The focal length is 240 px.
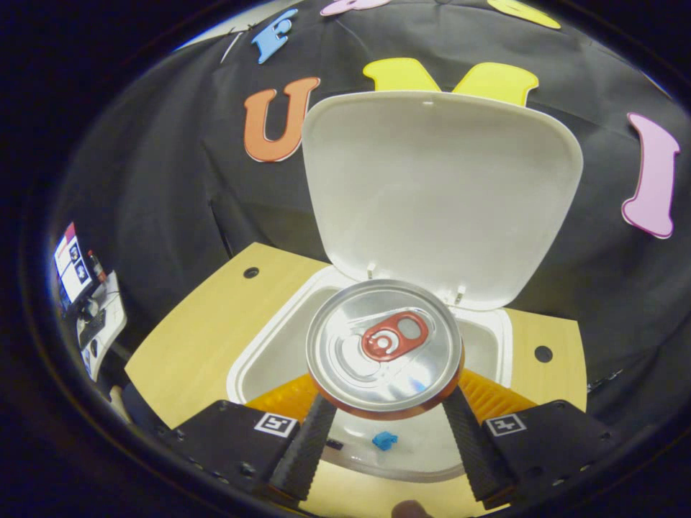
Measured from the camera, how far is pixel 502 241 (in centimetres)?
13.3

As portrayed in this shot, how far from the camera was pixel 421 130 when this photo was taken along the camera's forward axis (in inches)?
4.47

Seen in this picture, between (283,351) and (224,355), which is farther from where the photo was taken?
(224,355)

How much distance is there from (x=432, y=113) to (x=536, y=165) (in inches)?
2.80

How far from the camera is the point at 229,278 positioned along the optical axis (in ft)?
2.240

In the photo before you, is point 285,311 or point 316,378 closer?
point 316,378

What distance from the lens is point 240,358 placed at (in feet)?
0.511

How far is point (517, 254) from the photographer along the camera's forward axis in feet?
0.431

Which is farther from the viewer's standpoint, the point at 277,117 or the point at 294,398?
the point at 277,117

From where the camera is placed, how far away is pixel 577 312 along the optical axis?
1.156 ft

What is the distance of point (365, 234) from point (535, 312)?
56.8 cm

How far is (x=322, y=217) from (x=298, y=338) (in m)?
0.129

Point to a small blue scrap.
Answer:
(384, 439)

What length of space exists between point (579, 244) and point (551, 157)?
0.397m

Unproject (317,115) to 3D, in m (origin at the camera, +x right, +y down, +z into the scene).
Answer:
(-0.027, -0.115, 0.132)

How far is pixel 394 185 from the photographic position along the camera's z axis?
15.0 centimetres

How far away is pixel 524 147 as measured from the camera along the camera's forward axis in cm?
8.5

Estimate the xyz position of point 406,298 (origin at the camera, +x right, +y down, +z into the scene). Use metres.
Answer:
(0.027, 0.020, 0.099)
